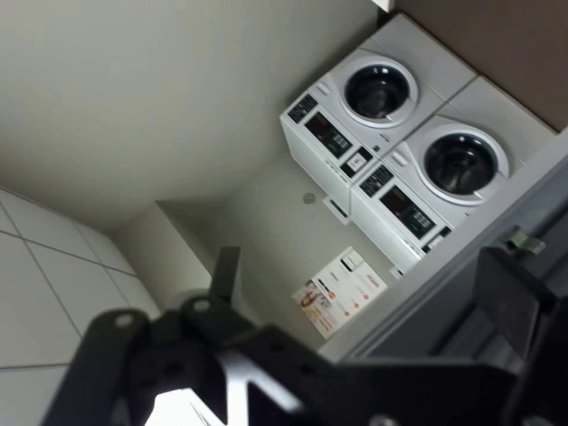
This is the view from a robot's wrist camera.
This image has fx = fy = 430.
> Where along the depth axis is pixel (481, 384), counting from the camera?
9.1 centimeters
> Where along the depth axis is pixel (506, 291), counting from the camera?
13.9 centimeters
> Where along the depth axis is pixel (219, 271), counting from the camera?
13.6 centimeters
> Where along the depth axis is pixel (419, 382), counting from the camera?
9.1 centimeters
